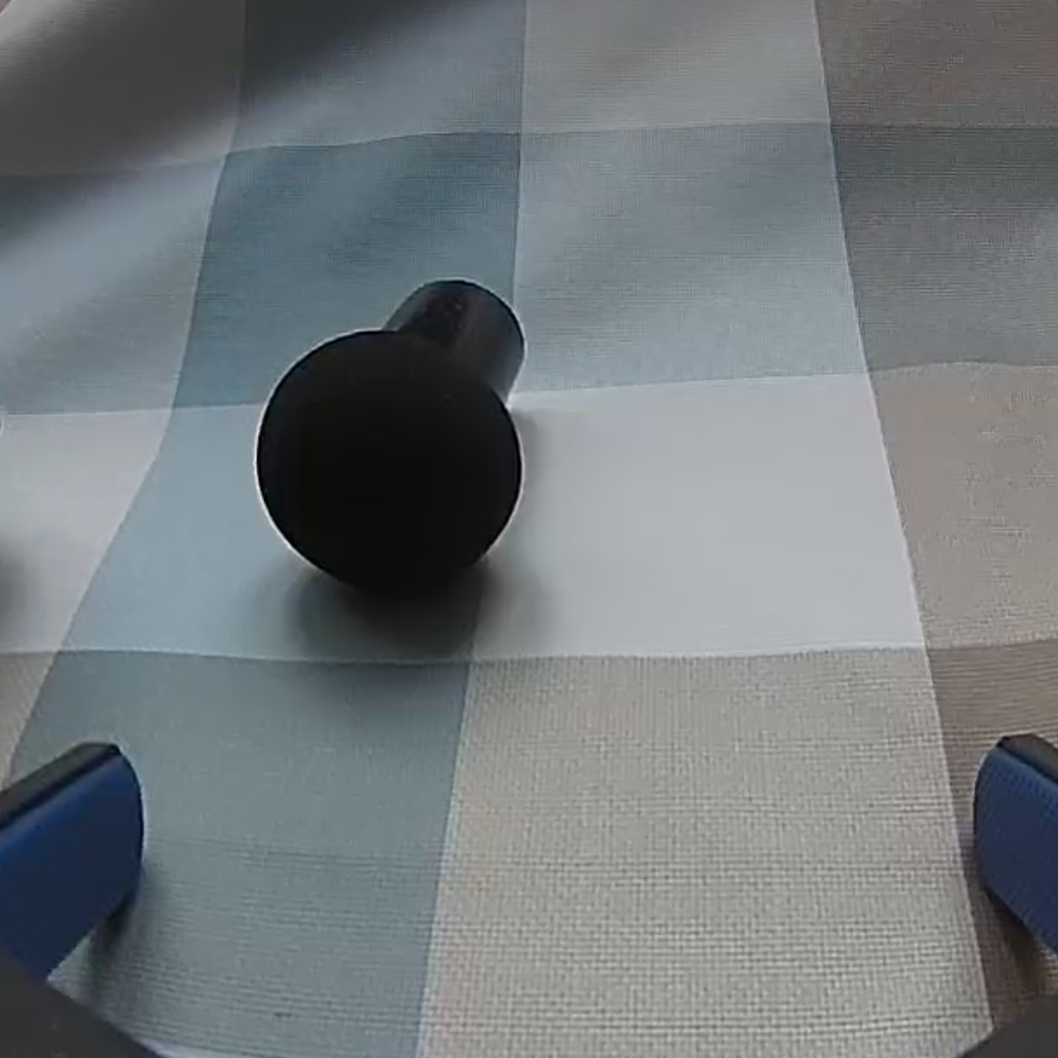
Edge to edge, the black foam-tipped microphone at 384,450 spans 0.036 metres.
